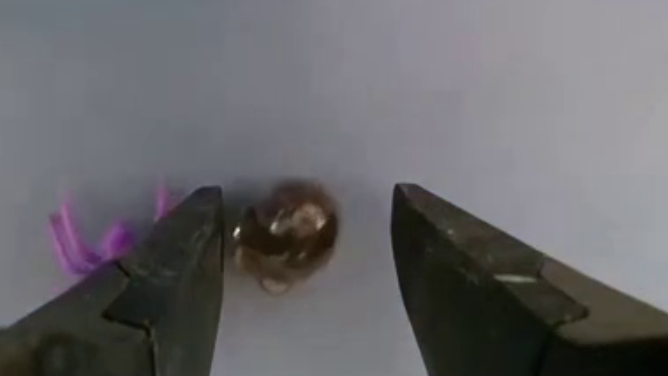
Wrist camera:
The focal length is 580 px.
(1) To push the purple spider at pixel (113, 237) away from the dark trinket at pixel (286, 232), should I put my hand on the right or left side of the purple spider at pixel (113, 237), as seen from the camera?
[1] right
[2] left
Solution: 1
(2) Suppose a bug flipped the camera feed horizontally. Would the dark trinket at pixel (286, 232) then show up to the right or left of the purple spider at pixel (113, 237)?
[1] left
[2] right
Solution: 1
